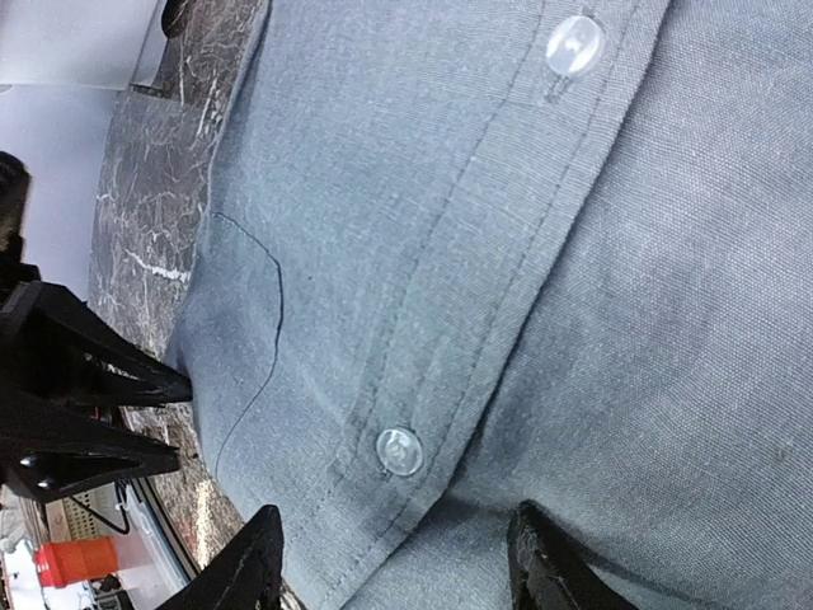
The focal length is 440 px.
Prompt: Can you confirm whether the cloth at (560, 286) is to the right of the gripper?
Response: Yes

Prompt: To avoid a collision with the pale button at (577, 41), should the gripper sidestep left or right?
Response: Left

Prompt: Moving the pale button toward the cloth at (560, 286): up or down, as seen in the picture?
Response: Down

